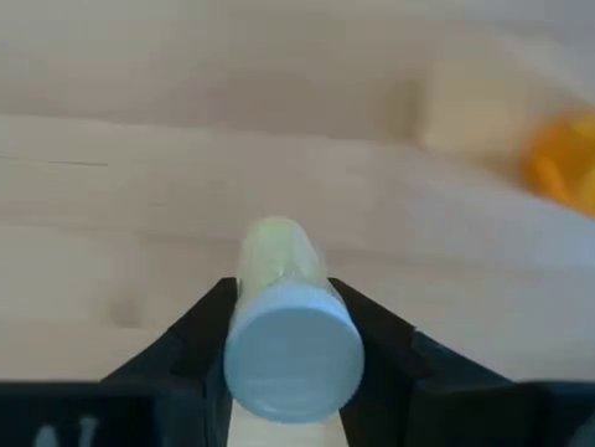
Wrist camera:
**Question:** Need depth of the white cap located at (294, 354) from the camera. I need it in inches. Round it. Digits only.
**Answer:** 3

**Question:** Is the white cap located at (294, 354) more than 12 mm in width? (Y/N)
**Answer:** Y.

